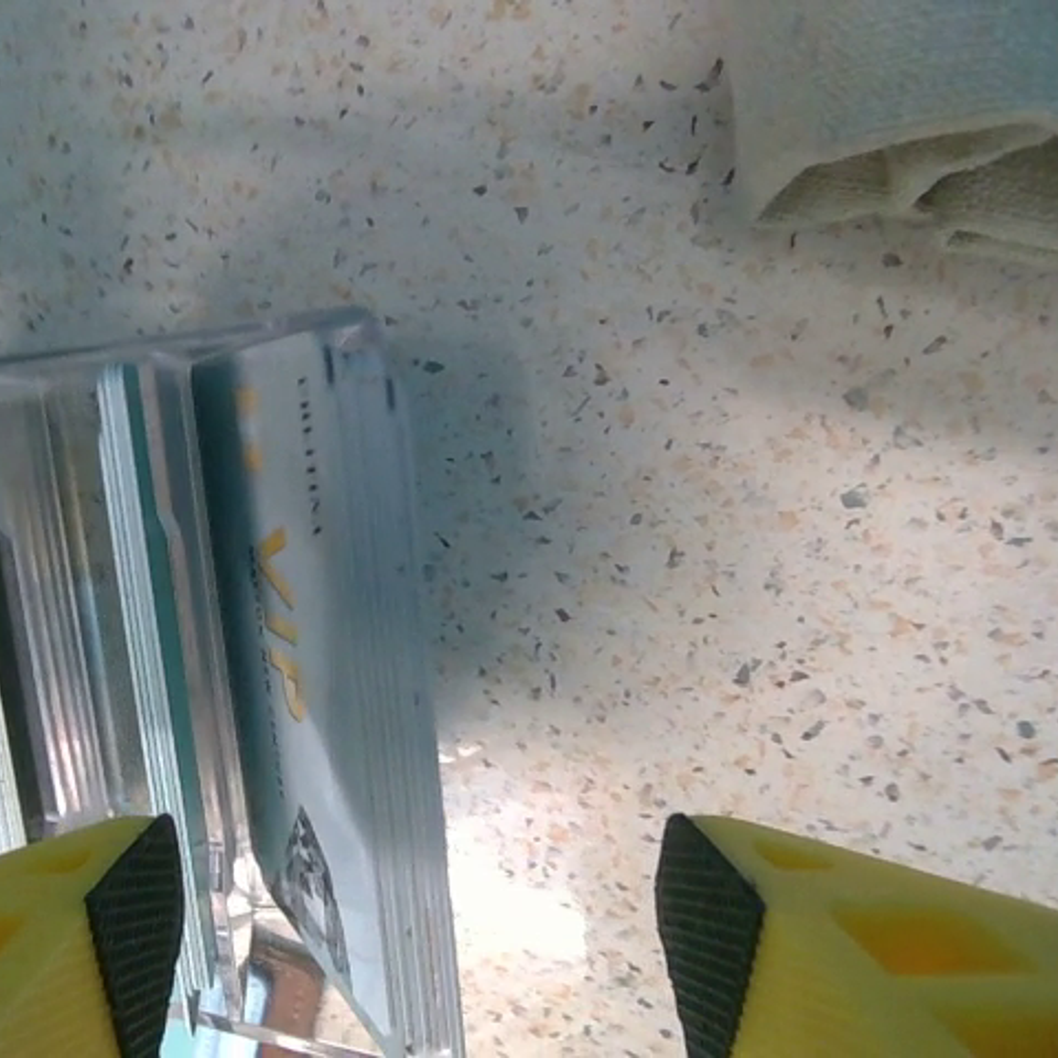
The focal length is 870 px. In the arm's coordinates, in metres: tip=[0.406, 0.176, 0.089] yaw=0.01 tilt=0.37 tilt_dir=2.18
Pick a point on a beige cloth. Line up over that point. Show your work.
Beige cloth: at (955, 115)
Going straight down, the gripper lands at: (430, 831)
Gap right in the picture ≈ 0.053 m
Gap up in the picture ≈ 0.077 m
Picture right, in the arm's axes = (cos(yaw), sin(yaw)) = (cos(0.01), sin(0.01)) = (1.000, 0.010)
Picture up, in the arm's axes = (-sin(yaw), cos(yaw)) = (-0.010, 1.000)
Move = gap right · picture right + gap up · picture up = 0.053 · (1.000, 0.010) + 0.077 · (-0.010, 1.000) = (0.052, 0.078) m
Goal = tip + move = (0.406, 0.176) + (0.052, 0.078) = (0.458, 0.254) m
Distance to move = √(0.052² + 0.078²) = 0.094 m
Lined up before moving (within 0.02 m)? 0.094 ≥ 0.02, so no
